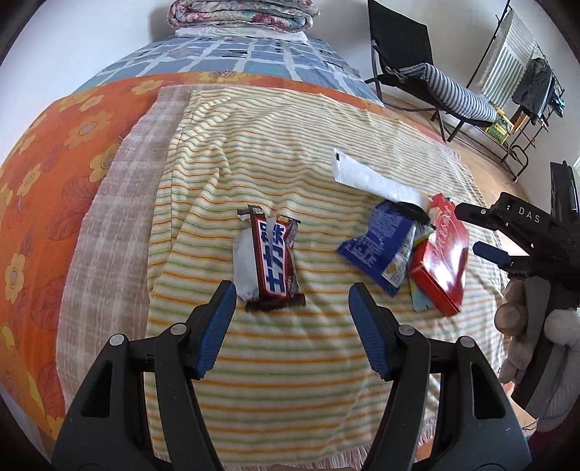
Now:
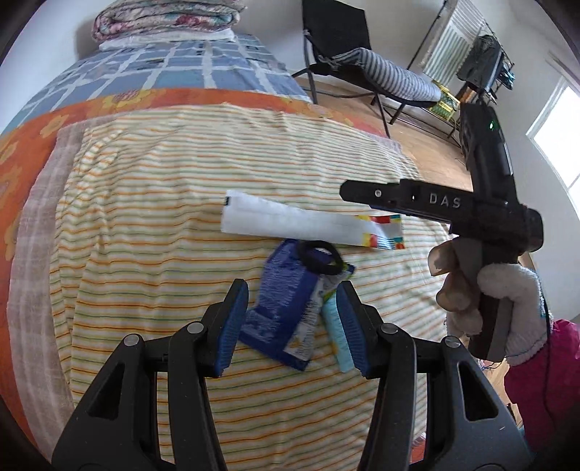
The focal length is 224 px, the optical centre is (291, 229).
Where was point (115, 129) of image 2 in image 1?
[224, 95]
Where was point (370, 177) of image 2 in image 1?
[436, 173]
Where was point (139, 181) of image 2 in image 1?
[257, 135]
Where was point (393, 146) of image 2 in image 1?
[453, 154]
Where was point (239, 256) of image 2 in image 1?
[344, 202]
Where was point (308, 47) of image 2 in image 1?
[375, 57]
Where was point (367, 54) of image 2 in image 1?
[431, 69]
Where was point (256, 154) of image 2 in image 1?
[351, 136]
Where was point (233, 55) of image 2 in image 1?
[310, 56]
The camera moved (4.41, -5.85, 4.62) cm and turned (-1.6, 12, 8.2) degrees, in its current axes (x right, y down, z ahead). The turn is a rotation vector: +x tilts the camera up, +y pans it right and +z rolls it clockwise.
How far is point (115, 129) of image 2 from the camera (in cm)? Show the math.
Match in image 1: (224, 95)
Lens distortion: too large to triangulate
Estimated depth ~ 19.7 cm
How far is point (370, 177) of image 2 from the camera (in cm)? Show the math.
Match in image 1: (436, 173)
Lens distortion: too large to triangulate
Estimated depth ~ 31.2 cm
